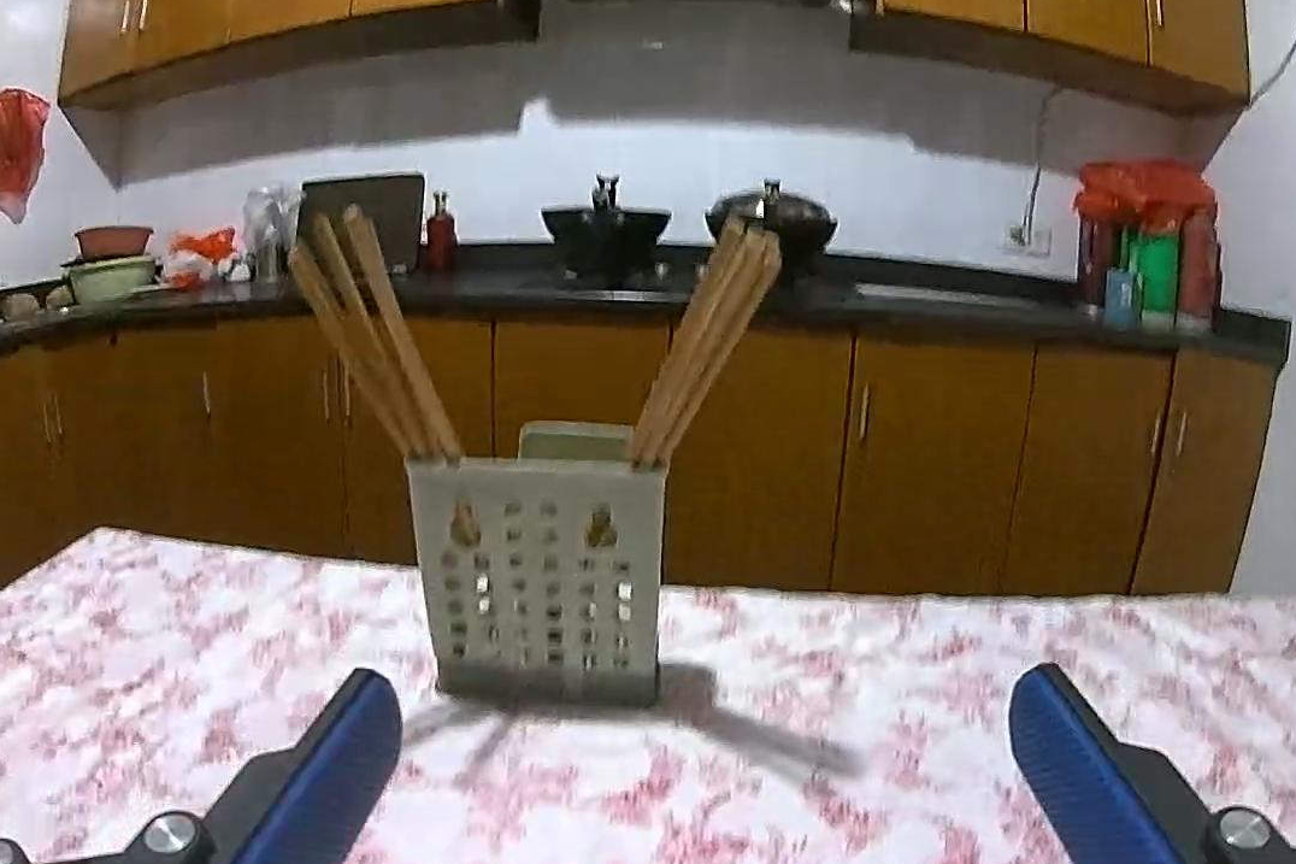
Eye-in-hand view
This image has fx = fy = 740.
- Pushing it away from the image centre, which direction does the stick at (413,368) go: left or right? Return JSON.
- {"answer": "left"}
- If the goal is to get the stick at (413,368) nearer the photo's vertical midline, should I tap its right or left side? Return JSON.
- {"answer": "left"}
